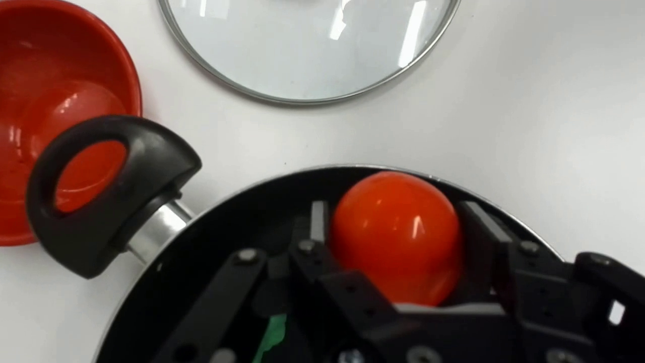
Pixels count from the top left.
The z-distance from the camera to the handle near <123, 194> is 18.0 centimetres.
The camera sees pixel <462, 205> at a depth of 16.1 centimetres.
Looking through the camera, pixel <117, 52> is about 23.5 centimetres away.
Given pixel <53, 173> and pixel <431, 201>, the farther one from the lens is pixel <53, 173>.
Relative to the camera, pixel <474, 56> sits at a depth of 28.3 centimetres.
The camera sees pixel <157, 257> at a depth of 17.8 centimetres.
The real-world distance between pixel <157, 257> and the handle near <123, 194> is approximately 3.5 centimetres.
